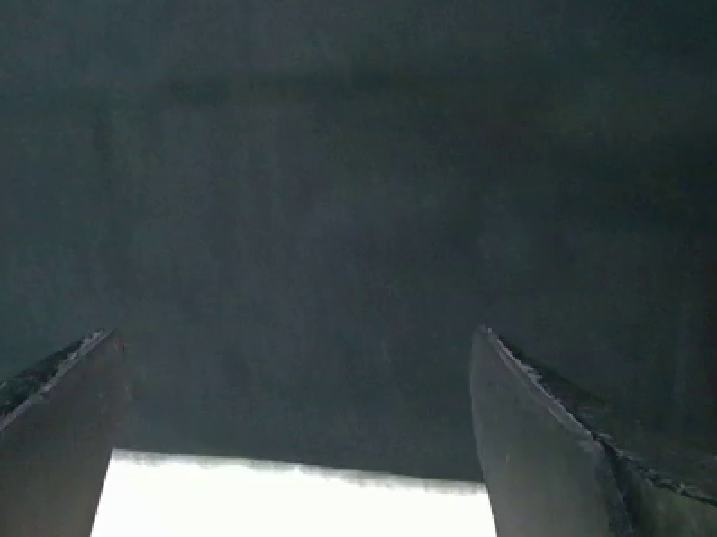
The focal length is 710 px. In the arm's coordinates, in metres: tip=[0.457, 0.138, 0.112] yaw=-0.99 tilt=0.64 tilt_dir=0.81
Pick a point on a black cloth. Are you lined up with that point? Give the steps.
Black cloth: pixel (290, 109)
Where the gripper would land if it went straight down: (354, 245)
Error right in the image ~ -0.022 m
Error up in the image ~ 0.045 m
Image right, in the arm's axes = (cos(yaw), sin(yaw)) = (cos(-0.99), sin(-0.99)) = (0.549, -0.836)
Image up, in the arm's axes = (-sin(yaw), cos(yaw)) = (0.836, 0.549)
Move = error right * image right + error up * image up = -0.022 * (0.549, -0.836) + 0.045 * (0.836, 0.549) = (0.026, 0.043) m
Target = tip + move = (0.457, 0.138) + (0.026, 0.043) = (0.483, 0.181) m
Length of the move = sqrt(0.026**2 + 0.043**2) = 0.050 m
Lined up (within 0.02 m)? 0.050 >= 0.02, so no
